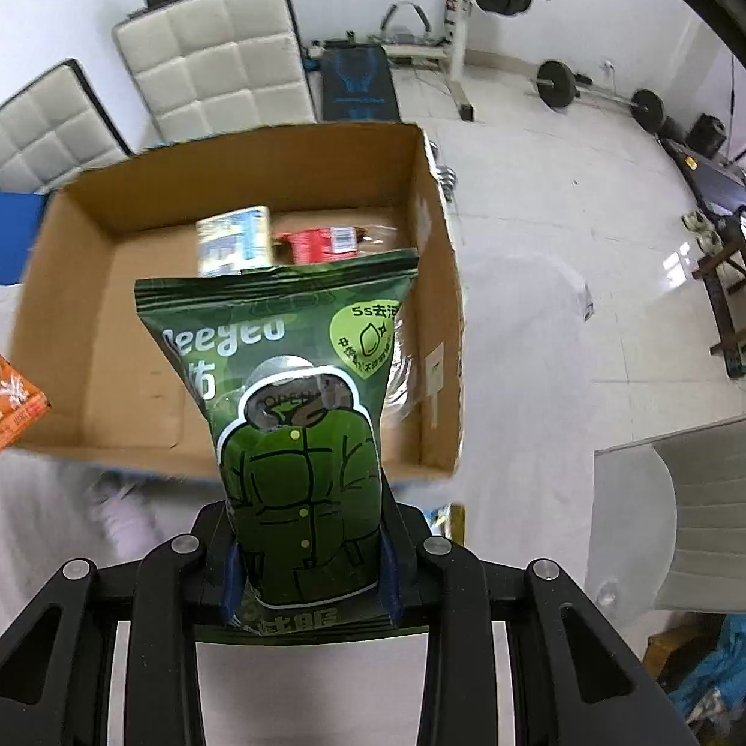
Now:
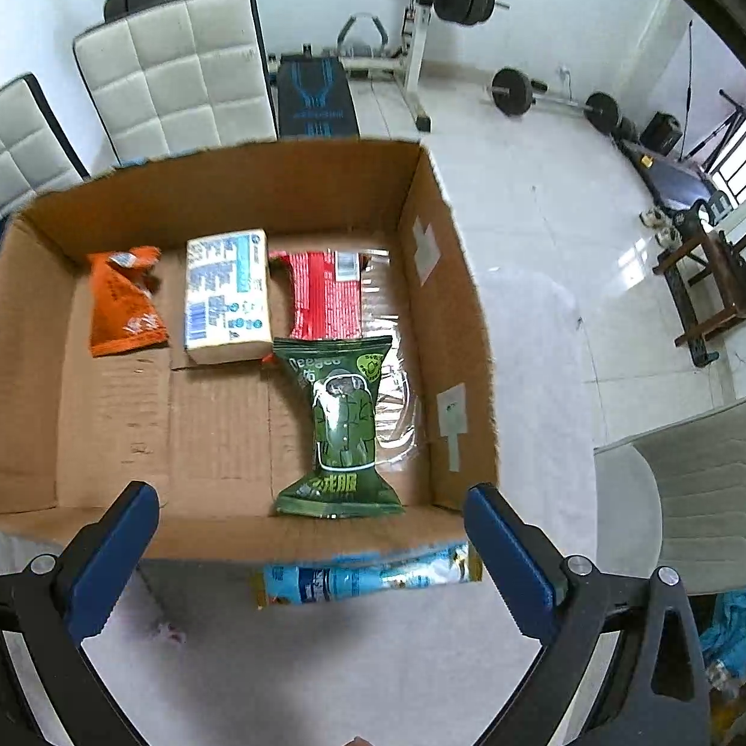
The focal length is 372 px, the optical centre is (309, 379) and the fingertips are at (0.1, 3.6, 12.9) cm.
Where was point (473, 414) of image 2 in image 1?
[447, 370]
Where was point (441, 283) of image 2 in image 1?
[432, 252]
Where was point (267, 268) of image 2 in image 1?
[273, 241]
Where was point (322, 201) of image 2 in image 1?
[333, 180]
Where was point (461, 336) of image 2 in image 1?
[443, 299]
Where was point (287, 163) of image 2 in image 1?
[298, 145]
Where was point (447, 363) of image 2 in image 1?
[434, 325]
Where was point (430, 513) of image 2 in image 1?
[415, 470]
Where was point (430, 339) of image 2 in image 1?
[424, 305]
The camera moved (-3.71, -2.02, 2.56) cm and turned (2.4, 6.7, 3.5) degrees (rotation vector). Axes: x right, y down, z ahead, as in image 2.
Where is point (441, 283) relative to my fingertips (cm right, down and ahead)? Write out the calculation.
In image 1: (432, 252)
Lens distortion: small
Corrected for the turn = (432, 252) rotated by (-2.4, -6.7, -3.5) degrees = (377, 267)
Shift in x = 377 − 441 = -64 px
Pixels from centre = 377 − 309 = 68 px
Depth = (focal length × move right − pixels from centre × move ahead) / shift = (372 × (-3.71) − 68 × 2.56) / (-64) = (-1380.12 − 174.08) / (-64) = -1554.2 / (-64) = 24.3 cm
Right of the camera ≈ 9.2 cm
Down from the camera ≈ -6.7 cm
From the fingertips = (right, down, depth) − fingertips = (9.2, -6.7, 24.3) − (0.1, 3.6, 12.9) = (9.1, -10.3, 11.4) cm
Is that point where the fingertips would close? no
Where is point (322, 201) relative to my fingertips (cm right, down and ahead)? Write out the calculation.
In image 1: (333, 180)
Lens distortion: large, but it mostly cancels out here
Corrected for the turn = (333, 180) rotated by (-2.4, -6.7, -3.5) degrees = (278, 200)
Shift in x = 278 − 322 = -44 px
Pixels from centre = 278 − 309 = -31 px
Depth = (focal length × move right − pixels from centre × move ahead) / shift = (372 × (-3.71) − (-31) × 2.56) / (-44) = (-1380.12 − (-79.36)) / (-44) = -1300.76 / (-44) = 29.6 cm
Right of the camera ≈ 1.1 cm
Down from the camera ≈ -15.5 cm
From the fingertips = (right, down, depth) − fingertips = (1.1, -15.5, 29.6) − (0.1, 3.6, 12.9) = (1.0, -19.1, 16.7) cm
Is that point where the fingertips would close? no
